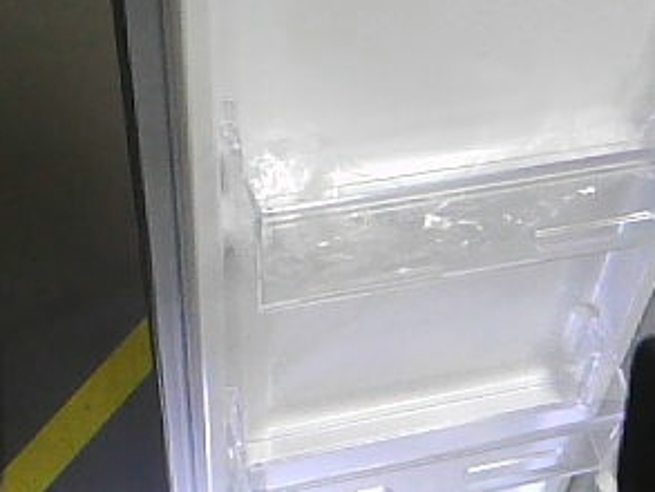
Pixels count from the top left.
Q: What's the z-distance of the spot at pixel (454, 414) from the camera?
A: About 80.5 centimetres.
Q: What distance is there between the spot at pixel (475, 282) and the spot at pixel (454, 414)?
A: Just about 10.5 centimetres.
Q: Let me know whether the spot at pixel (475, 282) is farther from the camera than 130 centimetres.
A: no
